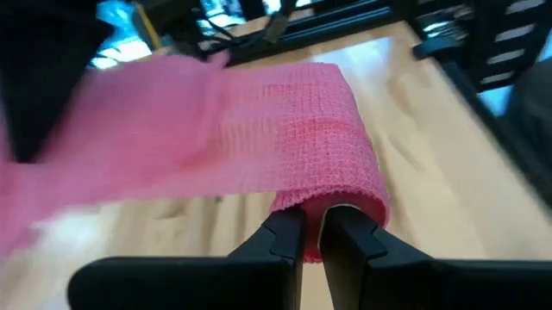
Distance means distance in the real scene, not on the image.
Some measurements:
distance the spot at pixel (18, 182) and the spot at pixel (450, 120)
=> 35.9 centimetres.
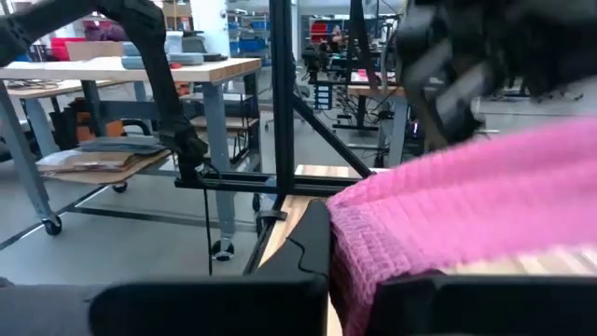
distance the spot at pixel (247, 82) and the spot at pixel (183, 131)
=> 127.6 centimetres.
